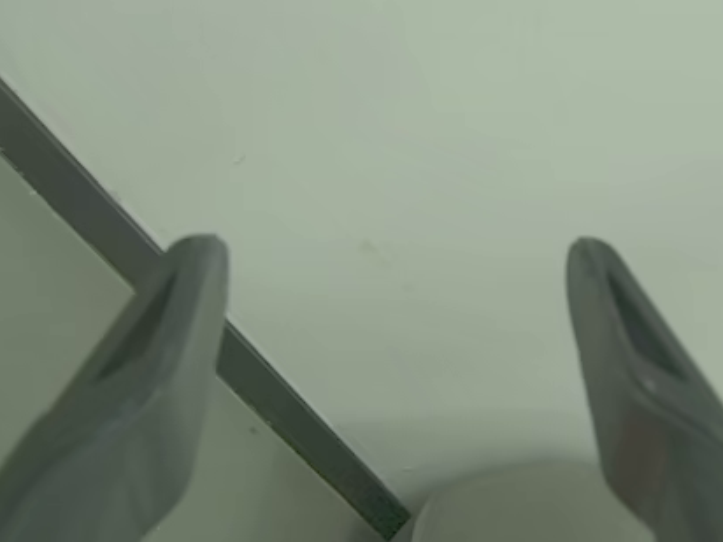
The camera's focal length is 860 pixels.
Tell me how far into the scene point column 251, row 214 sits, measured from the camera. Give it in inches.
27.2 inches
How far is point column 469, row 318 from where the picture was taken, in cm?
71.5 centimetres
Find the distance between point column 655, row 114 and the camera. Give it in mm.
579 millimetres
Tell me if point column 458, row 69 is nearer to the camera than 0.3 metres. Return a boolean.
false
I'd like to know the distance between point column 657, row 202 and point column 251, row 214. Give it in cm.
31.7 centimetres
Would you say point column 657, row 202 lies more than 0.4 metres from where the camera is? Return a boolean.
true
